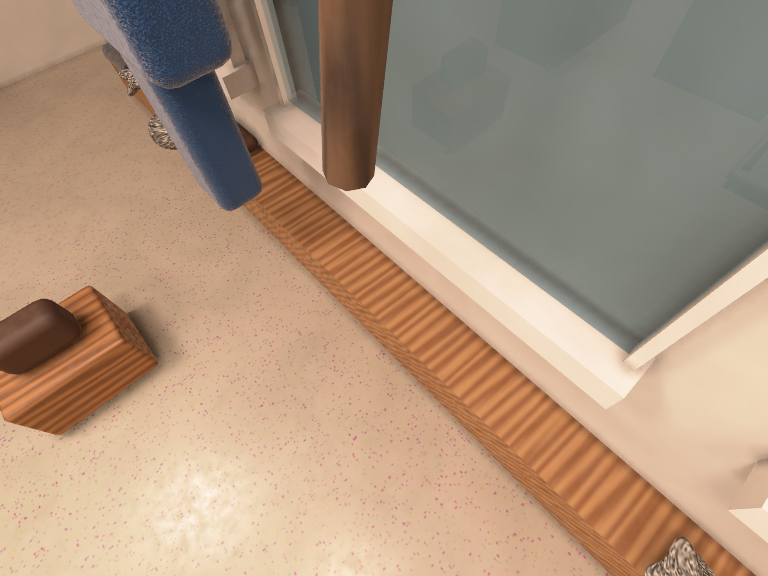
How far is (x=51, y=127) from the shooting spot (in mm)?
2975

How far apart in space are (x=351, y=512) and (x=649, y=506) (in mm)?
1055

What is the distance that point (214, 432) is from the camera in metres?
1.798

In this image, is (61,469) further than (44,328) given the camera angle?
Yes

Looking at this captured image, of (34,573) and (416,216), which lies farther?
(34,573)

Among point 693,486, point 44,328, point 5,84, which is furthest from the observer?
point 5,84

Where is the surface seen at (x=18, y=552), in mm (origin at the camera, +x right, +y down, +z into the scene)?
(-1439, 1042, 1597)

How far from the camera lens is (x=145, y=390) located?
191.2 centimetres

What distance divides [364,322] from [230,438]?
0.783 meters

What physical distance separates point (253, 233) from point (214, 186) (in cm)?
87.8

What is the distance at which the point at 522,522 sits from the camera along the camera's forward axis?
1567 mm

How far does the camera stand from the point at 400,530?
1573 mm

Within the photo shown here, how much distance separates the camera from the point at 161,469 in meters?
1.729

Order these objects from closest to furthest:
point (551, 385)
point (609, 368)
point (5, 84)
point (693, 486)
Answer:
point (609, 368) < point (693, 486) < point (551, 385) < point (5, 84)

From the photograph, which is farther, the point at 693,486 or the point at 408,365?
the point at 408,365

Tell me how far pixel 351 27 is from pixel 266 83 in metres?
1.644

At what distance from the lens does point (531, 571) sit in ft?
4.879

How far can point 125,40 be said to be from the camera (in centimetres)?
95.2

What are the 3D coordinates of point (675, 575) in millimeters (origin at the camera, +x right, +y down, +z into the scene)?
(824, 812, 1146)

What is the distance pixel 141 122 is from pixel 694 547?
379.5 cm

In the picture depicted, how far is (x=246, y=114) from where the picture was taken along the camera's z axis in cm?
217.9

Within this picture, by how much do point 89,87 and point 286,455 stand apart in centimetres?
334.3

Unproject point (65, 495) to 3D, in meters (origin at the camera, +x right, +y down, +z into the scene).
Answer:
(-1.331, 0.867, 1.695)
